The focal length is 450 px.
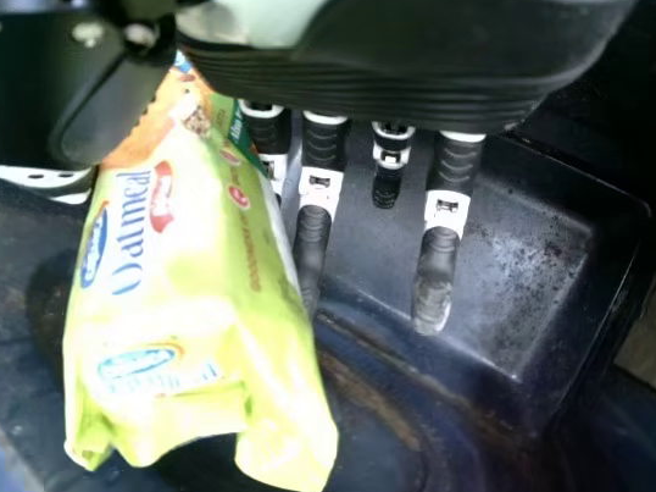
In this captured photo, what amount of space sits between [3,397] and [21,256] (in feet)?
0.30

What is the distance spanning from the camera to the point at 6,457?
0.07 m

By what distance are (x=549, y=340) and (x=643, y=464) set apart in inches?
6.69

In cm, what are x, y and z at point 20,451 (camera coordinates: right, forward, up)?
(-6.8, 7.8, -4.6)

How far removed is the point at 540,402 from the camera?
0.26m

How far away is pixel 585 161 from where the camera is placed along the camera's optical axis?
250mm

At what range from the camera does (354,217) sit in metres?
0.35

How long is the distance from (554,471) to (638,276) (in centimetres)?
12.1

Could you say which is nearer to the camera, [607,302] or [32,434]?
[32,434]

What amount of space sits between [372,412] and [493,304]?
0.13 m

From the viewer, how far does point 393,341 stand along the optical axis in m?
0.32

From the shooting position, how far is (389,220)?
33.9cm

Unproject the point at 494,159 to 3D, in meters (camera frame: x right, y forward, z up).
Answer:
(0.118, 0.298, 0.060)

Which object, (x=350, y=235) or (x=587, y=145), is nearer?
(x=587, y=145)

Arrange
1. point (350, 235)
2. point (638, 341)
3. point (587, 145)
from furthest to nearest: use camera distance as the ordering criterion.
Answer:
point (350, 235), point (587, 145), point (638, 341)

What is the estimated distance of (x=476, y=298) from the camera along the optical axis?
0.30 metres

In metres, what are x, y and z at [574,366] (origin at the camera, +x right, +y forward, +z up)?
(0.156, 0.253, -0.080)

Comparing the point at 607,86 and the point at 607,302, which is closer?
the point at 607,86

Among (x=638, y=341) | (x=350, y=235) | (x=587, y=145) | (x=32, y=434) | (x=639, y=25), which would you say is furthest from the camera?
(x=350, y=235)

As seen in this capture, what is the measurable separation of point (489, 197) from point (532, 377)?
0.13 meters

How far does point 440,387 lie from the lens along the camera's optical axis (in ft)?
0.94

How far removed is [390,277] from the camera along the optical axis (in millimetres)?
334

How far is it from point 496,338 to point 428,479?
0.15m
